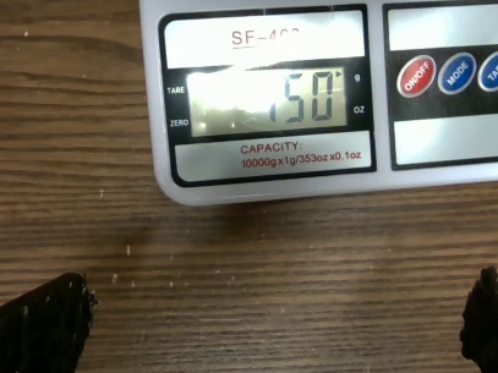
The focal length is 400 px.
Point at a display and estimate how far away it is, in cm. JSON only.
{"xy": [244, 102], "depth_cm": 13.0}
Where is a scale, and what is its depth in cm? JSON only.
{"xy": [366, 66], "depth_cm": 13.2}
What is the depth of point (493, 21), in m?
0.135
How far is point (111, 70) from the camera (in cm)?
14.6
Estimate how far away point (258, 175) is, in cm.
13.2
